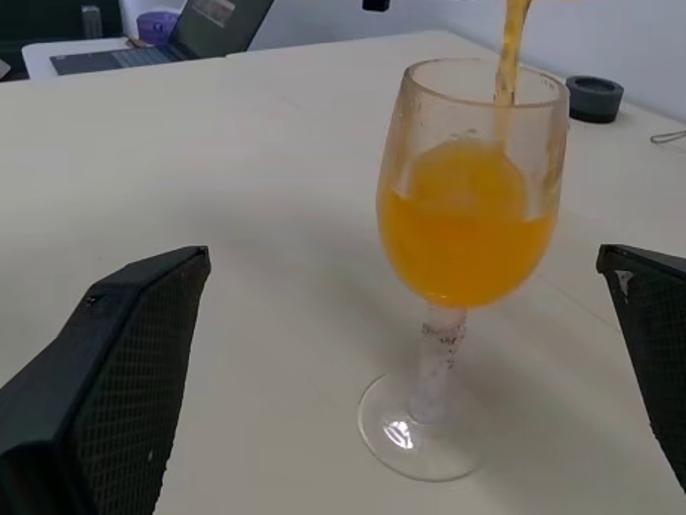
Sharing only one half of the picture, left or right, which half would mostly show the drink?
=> Right.
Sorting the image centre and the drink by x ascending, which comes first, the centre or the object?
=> The centre.
